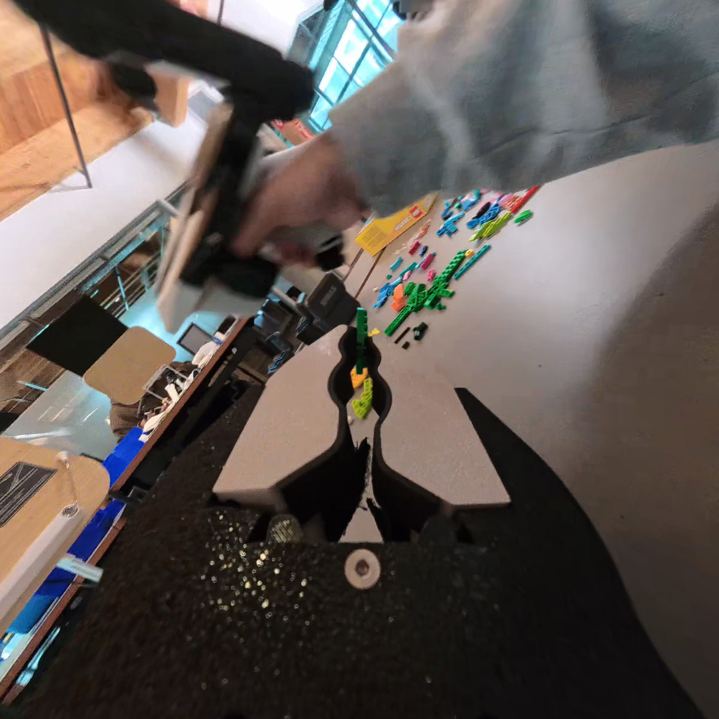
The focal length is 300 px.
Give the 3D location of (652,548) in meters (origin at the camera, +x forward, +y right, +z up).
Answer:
(0.104, 0.101, -0.065)

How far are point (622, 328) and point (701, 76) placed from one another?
0.103 metres

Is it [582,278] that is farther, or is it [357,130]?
[582,278]

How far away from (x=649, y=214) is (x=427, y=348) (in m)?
0.175

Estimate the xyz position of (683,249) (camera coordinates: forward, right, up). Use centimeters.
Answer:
(15.8, 16.9, 5.7)

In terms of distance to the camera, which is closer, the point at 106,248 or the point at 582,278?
the point at 582,278

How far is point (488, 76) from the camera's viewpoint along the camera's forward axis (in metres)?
0.130

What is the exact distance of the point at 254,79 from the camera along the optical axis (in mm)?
149

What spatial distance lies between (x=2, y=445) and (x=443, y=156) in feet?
1.760

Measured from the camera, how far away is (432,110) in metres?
0.145

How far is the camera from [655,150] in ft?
0.710

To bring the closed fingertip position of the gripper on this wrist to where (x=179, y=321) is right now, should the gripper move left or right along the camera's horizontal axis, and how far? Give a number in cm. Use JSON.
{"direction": "left", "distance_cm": 12.0}

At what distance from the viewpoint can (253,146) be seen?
0.156 m

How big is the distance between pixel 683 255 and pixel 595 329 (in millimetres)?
52

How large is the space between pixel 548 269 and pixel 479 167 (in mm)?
110

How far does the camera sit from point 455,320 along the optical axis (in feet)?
0.934

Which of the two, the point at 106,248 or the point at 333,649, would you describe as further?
the point at 106,248

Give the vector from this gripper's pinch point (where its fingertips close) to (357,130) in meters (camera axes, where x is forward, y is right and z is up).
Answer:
(0.014, -0.002, 0.110)

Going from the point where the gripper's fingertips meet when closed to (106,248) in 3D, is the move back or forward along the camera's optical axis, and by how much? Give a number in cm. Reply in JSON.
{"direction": "forward", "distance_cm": 317.0}

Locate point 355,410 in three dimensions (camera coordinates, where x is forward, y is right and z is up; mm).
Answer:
(322, -4, -55)

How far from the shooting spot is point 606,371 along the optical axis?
5.94 inches

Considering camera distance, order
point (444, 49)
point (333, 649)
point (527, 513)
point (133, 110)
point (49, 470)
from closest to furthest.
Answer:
point (333, 649) < point (527, 513) < point (444, 49) < point (49, 470) < point (133, 110)

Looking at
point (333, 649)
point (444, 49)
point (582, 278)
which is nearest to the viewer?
point (333, 649)

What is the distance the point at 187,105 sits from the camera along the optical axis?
400.4cm

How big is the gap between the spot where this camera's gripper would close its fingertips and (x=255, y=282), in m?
0.102

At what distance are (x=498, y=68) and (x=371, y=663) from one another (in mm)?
195

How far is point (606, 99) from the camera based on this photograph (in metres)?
0.128
